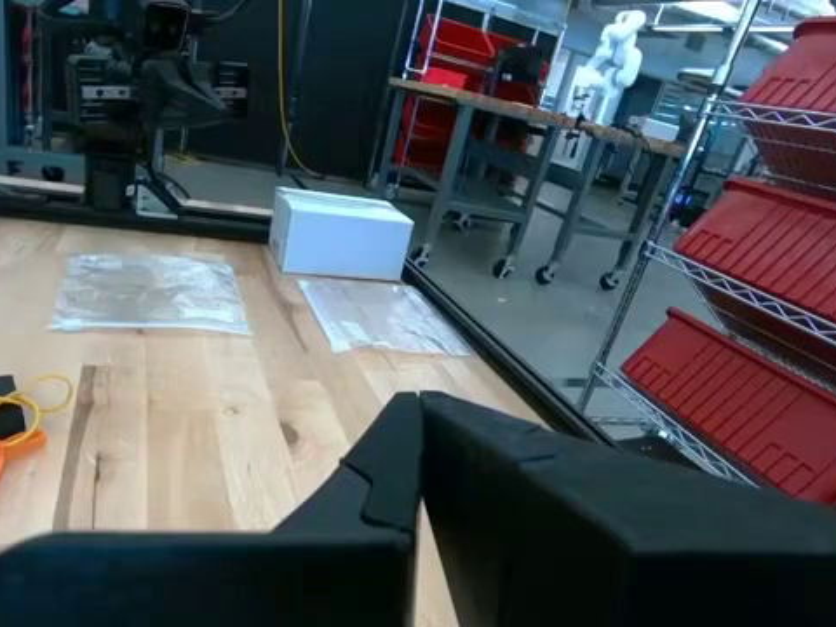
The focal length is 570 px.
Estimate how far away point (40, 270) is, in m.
0.532
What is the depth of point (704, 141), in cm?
128.9
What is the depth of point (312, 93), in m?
3.777
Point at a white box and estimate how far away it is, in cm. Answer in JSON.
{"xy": [337, 234], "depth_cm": 66.9}
